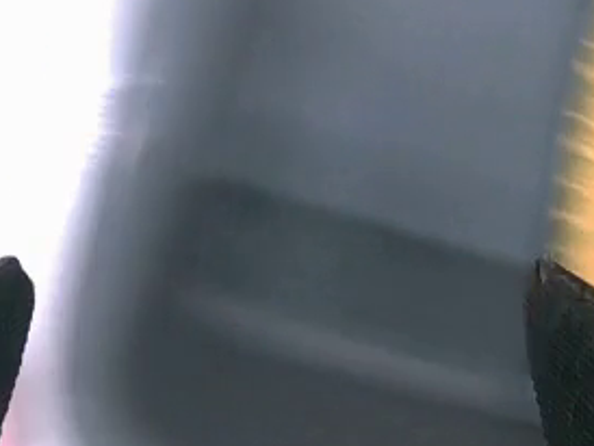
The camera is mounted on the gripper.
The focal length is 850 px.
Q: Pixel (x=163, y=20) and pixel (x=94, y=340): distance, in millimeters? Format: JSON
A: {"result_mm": 98}
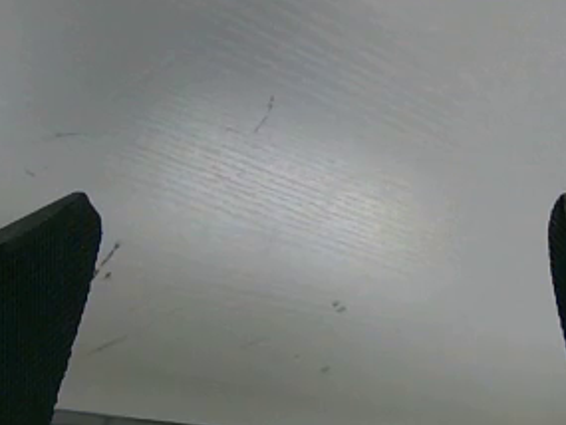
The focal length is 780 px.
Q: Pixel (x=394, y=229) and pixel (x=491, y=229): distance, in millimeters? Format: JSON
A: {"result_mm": 58}
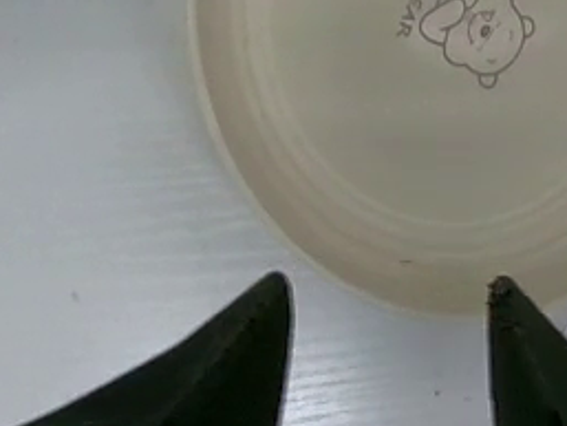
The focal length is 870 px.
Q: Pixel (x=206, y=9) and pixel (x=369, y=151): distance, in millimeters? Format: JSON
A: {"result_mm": 70}
